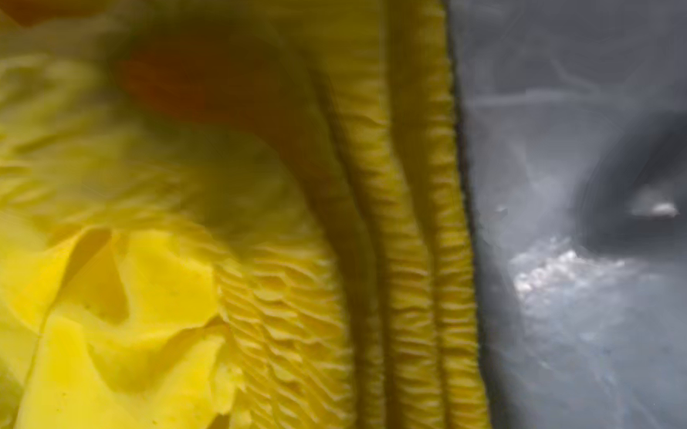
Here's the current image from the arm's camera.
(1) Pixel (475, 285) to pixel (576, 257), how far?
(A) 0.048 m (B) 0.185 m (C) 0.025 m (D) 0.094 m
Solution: C
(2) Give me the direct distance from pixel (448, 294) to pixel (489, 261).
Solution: 0.016 m
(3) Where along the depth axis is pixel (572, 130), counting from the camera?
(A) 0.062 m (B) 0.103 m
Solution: B
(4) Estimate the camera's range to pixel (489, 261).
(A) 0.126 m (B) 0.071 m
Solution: A
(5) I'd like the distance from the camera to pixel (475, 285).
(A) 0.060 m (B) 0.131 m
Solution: B
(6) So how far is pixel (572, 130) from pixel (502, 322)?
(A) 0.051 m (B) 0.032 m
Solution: A
